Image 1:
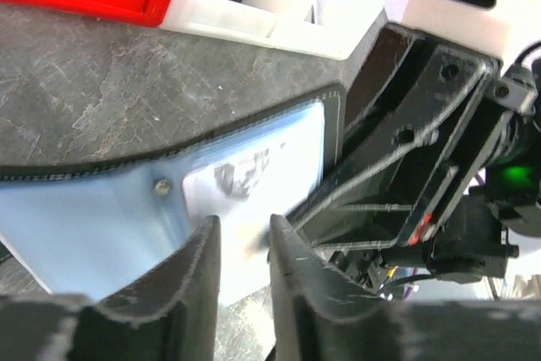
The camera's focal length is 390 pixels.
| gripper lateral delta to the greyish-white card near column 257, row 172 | 0.2 inches right |
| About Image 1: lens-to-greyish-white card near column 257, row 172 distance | 5.9 inches |
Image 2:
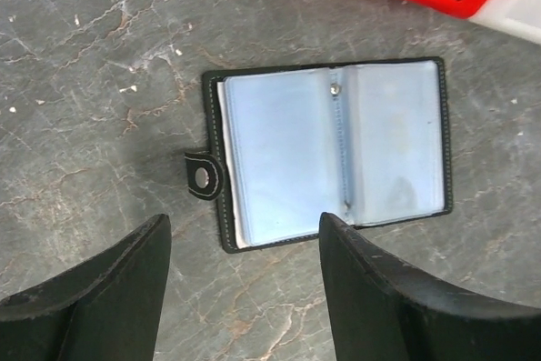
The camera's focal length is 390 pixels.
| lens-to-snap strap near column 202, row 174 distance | 7.2 inches |
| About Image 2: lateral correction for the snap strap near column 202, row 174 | 0.8 inches left |
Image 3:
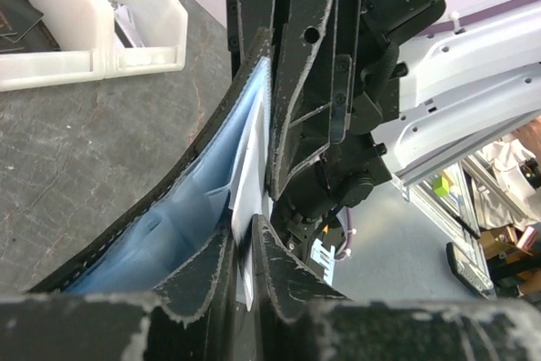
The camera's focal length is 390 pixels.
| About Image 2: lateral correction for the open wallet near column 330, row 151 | right |
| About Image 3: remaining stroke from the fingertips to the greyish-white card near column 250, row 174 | 0.3 inches |
